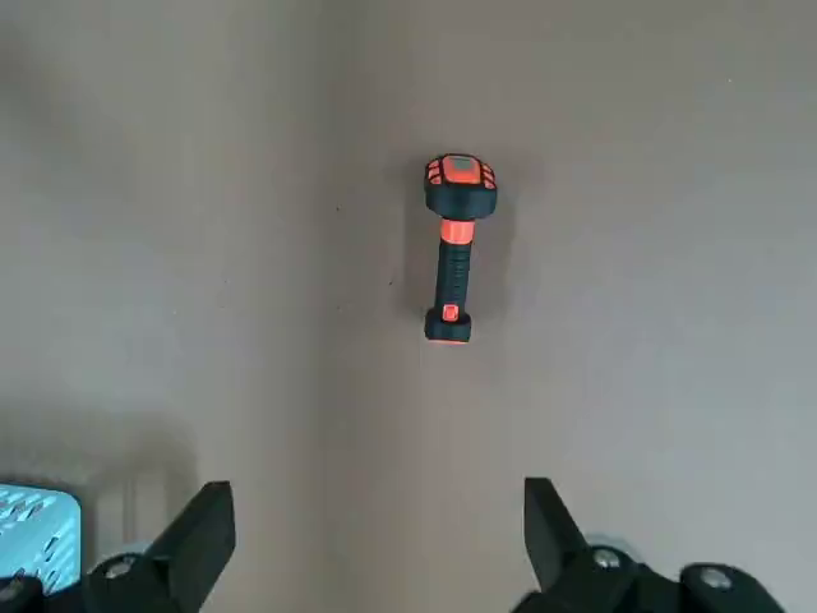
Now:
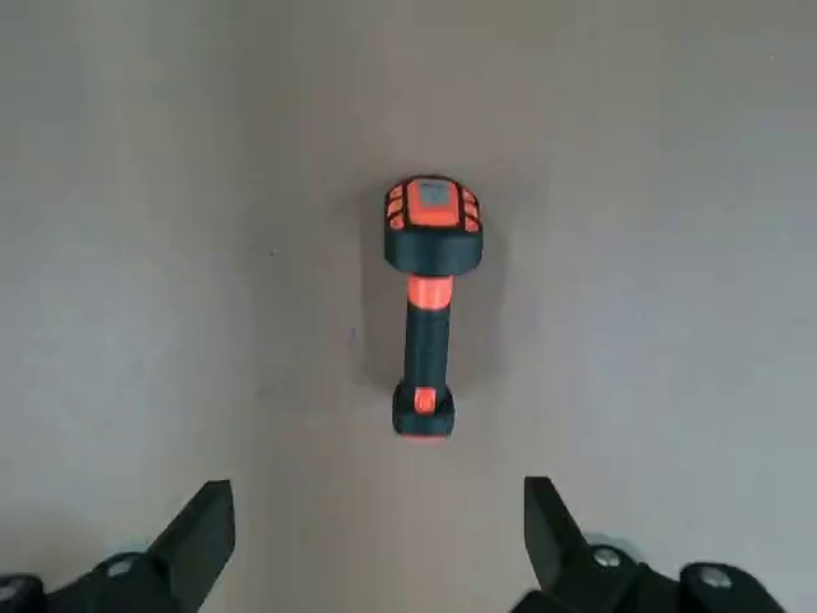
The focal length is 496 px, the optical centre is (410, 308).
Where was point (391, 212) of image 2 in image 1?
[431, 175]
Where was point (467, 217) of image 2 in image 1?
[486, 180]
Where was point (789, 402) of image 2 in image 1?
[732, 339]
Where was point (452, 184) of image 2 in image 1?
[475, 160]
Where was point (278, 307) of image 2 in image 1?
[341, 249]
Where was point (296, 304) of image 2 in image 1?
[354, 248]
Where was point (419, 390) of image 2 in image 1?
[446, 306]
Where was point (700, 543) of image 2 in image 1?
[662, 454]
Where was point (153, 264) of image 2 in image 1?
[250, 214]
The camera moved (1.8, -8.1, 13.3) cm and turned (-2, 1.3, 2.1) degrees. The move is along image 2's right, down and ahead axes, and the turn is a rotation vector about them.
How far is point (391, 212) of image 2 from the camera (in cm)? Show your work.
Match in image 1: (431, 175)
Lens distortion: small
Without the rotation = (431, 175) rotated by (2, -1.3, -2.1) degrees = (415, 156)
Disparity in y = 156 − 212 = -56 px
Pixels from centre = 156 − 308 = -152 px
Depth = (focal length × move down − pixels from centre × move ahead) ÷ disparity = (496 × (-8.1) − (-152) × 13.3) ÷ (-56) = (-4017.6 − (-2021.6)) ÷ (-56) = -1996 ÷ (-56) = 35.6 cm
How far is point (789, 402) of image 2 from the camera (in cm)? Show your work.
Match in image 1: (732, 339)
Lens distortion: small
Without the rotation = (732, 339) rotated by (2, -1.3, -2.1) degrees = (716, 310)
Disparity in y = 310 − 402 = -92 px
Pixels from centre = 310 − 308 = 2 px
Depth = (focal length × move down − pixels from centre × move ahead) ÷ disparity = (496 × (-8.1) − 2 × 13.3) ÷ (-92) = (-4017.6 − 26.6) ÷ (-92) = -4044.2 ÷ (-92) = 44.0 cm
